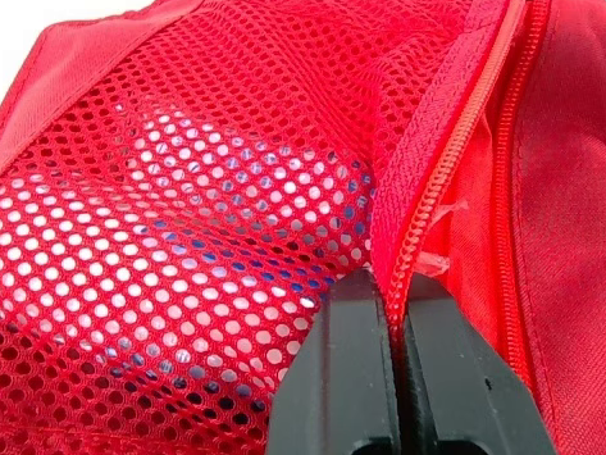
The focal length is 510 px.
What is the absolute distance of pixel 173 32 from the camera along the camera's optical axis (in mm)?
150

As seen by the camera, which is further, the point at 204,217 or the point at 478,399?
the point at 204,217

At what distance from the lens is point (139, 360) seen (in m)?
0.10

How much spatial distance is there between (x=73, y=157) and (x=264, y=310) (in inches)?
2.48

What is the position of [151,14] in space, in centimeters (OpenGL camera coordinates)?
(-5.0, 7.1, -17.0)

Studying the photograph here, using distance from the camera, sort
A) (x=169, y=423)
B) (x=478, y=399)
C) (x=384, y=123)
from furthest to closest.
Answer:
1. (x=384, y=123)
2. (x=169, y=423)
3. (x=478, y=399)

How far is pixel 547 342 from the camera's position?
4.01 inches

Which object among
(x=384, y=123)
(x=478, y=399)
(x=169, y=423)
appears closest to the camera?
(x=478, y=399)

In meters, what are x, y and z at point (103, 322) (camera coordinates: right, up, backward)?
(-0.038, -0.018, -0.098)

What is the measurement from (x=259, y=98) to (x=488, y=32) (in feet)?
0.20

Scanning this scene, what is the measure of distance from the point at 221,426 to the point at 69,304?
38mm

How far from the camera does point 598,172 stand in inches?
5.13

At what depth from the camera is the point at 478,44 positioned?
4.72 inches

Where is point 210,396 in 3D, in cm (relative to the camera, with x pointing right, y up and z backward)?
(-1.7, -3.1, -9.3)

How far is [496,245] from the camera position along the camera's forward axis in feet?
0.37

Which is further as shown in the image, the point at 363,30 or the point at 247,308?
the point at 363,30

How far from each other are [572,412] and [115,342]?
0.09m

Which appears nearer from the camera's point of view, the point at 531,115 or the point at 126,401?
the point at 126,401

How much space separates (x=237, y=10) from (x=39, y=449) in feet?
0.41

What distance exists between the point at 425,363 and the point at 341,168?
0.204ft

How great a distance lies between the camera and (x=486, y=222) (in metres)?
0.12

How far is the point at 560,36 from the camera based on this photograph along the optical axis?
0.427 ft

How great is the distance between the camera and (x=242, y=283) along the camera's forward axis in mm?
102
